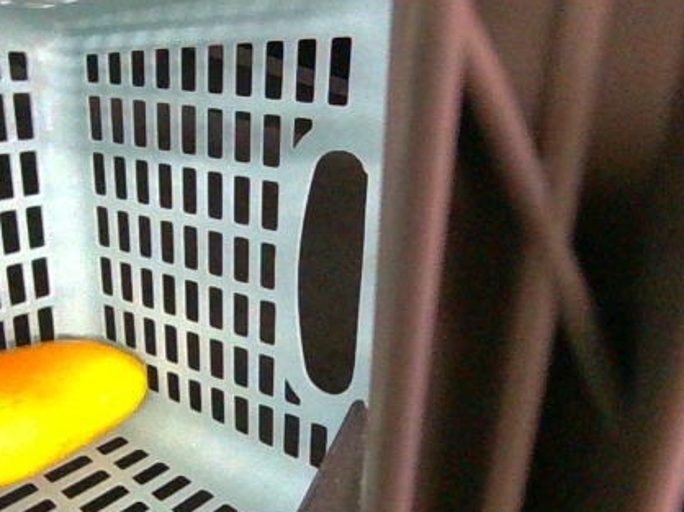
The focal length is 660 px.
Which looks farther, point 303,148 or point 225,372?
point 225,372

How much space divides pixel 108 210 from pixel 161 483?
13.3cm

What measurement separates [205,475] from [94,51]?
0.200 meters

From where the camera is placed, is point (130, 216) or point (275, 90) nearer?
point (275, 90)

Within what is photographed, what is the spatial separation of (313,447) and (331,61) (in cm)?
16.1

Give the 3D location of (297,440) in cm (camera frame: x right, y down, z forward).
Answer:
(-2.0, 8.3, 28.7)

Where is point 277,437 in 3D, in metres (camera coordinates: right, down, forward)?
(-0.030, 0.083, 0.294)

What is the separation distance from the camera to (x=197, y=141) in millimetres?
279

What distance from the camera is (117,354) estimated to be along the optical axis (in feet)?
1.094

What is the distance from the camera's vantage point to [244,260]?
0.921ft

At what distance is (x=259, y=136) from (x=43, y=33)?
0.395 ft

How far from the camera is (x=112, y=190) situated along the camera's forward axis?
0.310 m

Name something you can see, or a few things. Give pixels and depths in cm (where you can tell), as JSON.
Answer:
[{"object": "slotted wall", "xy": [203, 221], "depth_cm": 29.0}, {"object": "mango", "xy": [10, 411], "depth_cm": 28.4}, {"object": "handle", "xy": [529, 305]}]

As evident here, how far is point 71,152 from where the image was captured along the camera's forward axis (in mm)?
314

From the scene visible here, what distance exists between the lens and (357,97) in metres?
0.222

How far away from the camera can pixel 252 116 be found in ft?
0.839

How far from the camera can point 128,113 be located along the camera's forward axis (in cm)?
28.6
